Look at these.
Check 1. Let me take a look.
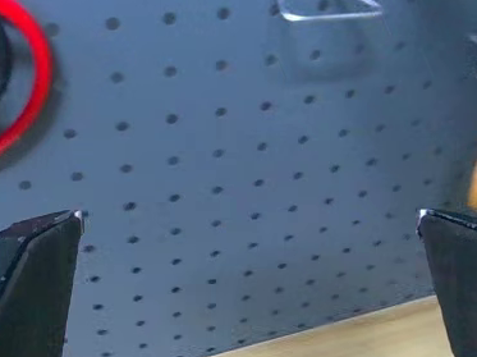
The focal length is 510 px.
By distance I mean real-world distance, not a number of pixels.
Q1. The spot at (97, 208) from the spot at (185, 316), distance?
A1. 11.3 cm

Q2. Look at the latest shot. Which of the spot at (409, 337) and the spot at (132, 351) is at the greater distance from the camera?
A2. the spot at (409, 337)

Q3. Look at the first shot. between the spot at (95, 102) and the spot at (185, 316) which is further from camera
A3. the spot at (185, 316)

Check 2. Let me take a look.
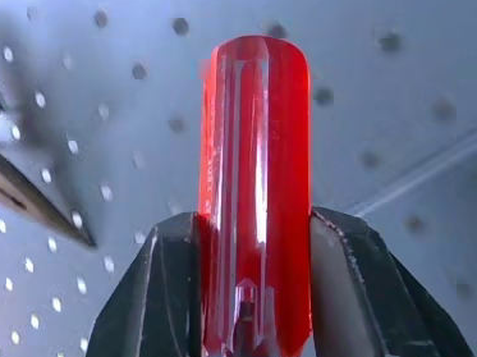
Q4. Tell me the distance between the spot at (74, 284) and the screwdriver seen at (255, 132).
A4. 16.1 cm

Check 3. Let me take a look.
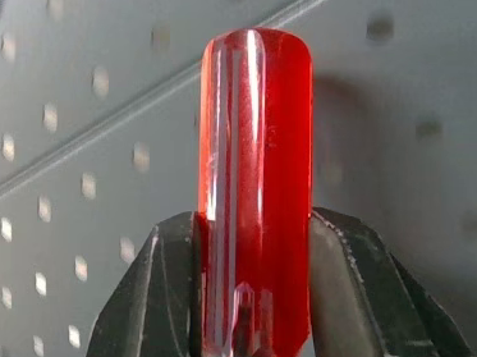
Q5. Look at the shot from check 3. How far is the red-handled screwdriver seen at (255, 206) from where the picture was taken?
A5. 9.7 cm

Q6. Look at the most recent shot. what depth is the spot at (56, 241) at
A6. 17.3 cm

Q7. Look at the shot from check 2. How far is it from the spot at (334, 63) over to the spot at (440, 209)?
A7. 5.3 cm

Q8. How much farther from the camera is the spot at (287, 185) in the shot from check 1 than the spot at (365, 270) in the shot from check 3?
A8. 21.8 cm

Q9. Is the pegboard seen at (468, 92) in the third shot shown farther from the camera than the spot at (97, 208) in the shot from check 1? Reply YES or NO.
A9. NO

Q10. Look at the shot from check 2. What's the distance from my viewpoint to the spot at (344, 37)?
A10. 14.9 cm

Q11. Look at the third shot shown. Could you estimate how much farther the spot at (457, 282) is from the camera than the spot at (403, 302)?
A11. 5.5 cm

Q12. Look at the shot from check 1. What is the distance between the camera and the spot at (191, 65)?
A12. 22.9 cm

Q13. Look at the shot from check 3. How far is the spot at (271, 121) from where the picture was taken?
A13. 9.9 cm

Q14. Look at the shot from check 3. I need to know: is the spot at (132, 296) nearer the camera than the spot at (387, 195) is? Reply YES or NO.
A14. YES

